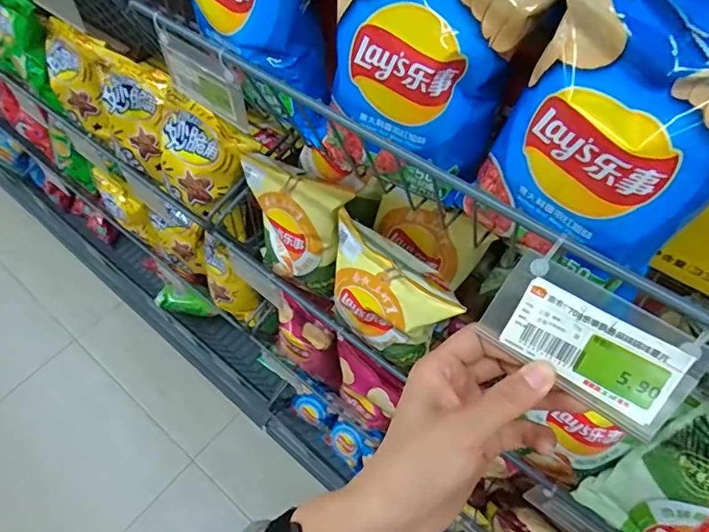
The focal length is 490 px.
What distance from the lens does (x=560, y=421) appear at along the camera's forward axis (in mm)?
495

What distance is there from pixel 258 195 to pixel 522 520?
0.540 metres

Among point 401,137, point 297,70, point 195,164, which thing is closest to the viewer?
point 401,137

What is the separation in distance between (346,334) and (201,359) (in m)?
0.834

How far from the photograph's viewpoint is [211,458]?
4.210ft

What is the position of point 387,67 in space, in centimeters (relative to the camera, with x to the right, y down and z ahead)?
(2.1, -13.1, 33.4)

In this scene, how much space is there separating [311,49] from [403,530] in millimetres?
365

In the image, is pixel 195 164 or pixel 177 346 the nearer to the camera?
pixel 195 164

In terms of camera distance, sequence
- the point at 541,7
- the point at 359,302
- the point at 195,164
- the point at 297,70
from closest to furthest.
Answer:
the point at 541,7, the point at 297,70, the point at 359,302, the point at 195,164

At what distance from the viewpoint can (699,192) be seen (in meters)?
0.272

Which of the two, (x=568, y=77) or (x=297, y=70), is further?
(x=297, y=70)

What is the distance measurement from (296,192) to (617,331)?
1.317 feet

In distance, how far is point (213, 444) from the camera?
129.5 cm

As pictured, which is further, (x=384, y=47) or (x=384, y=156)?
(x=384, y=156)

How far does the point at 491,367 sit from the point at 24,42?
0.889m

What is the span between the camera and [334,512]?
26.6 centimetres

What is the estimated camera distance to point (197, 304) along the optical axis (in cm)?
126.2

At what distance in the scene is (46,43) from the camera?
776 mm

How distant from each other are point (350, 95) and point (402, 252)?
219 millimetres

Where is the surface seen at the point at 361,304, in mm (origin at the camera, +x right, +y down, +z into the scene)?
(6, 42, 540)

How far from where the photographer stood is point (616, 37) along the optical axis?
26.7cm

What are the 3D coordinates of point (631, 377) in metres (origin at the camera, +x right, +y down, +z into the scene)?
(0.140, 0.057, 0.255)

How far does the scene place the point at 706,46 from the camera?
0.851 feet
